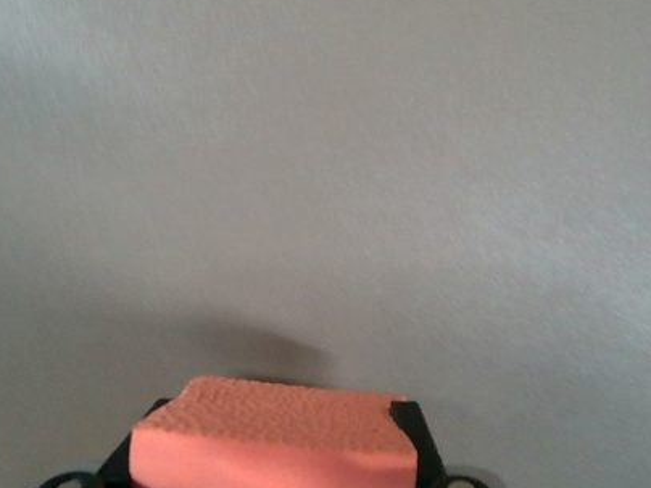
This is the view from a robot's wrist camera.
**Question:** how far away is the surface at (393,110) from the surface at (622,190)
Reply in plain English.
**Answer:** The surface at (393,110) lies at a distance from the surface at (622,190) of about 0.084m.

**Question:** please estimate depth for the surface at (290,279)
Reply in plain English.
**Answer:** The surface at (290,279) is at a depth of 0.203m.

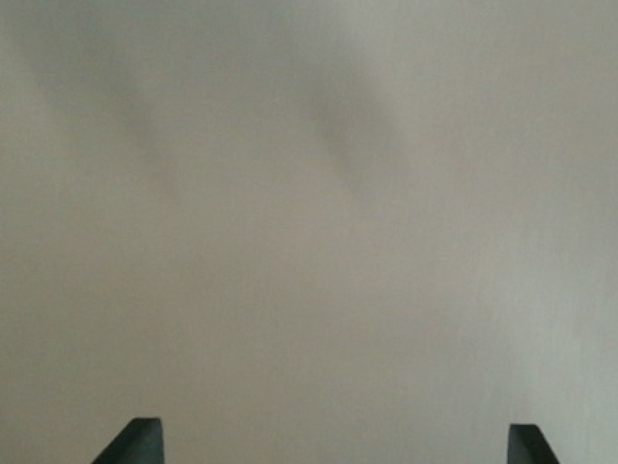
**Question:** how far away is the surface at (411,89) from the surface at (312,46)
Reply in plain English.
**Answer:** The surface at (411,89) lies at a distance from the surface at (312,46) of about 0.055m.

**Question:** please estimate depth for the surface at (591,287)
Reply in plain English.
**Answer:** The surface at (591,287) is at a depth of 0.298m.

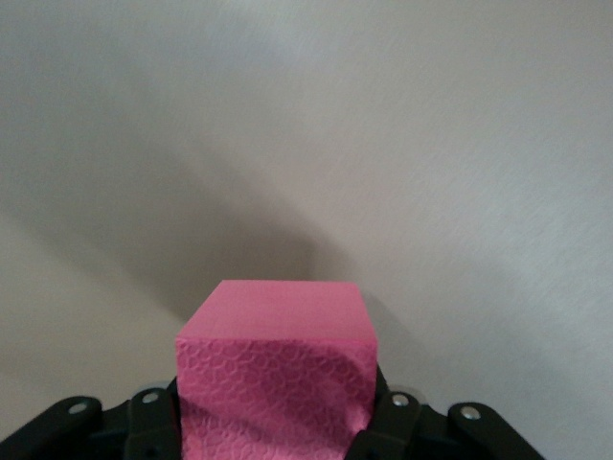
**Question:** how far away is the surface at (521,111) from the surface at (471,212)
Reply in plain English.
**Answer:** The surface at (521,111) lies at a distance from the surface at (471,212) of about 0.051m.

**Question:** please estimate depth for the surface at (521,111)
Reply in plain English.
**Answer:** The surface at (521,111) is at a depth of 0.171m.

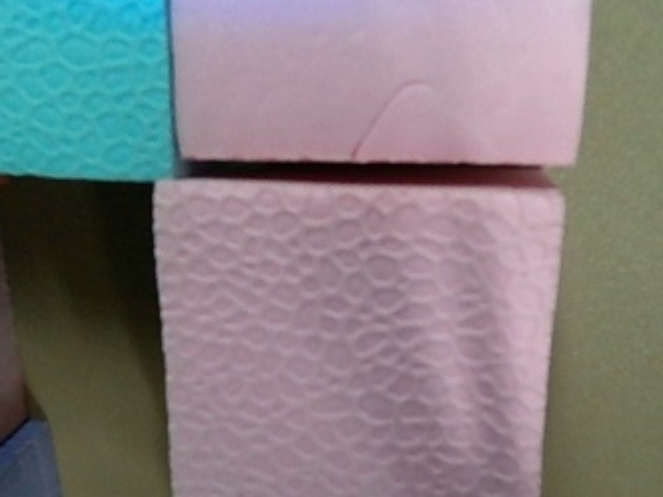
**Question:** how far away is the surface at (598,20) from the surface at (412,384)
Reply in plain English.
**Answer:** The surface at (598,20) lies at a distance from the surface at (412,384) of about 0.089m.

**Question:** please estimate depth for the surface at (378,332)
Reply in plain English.
**Answer:** The surface at (378,332) is at a depth of 0.113m.

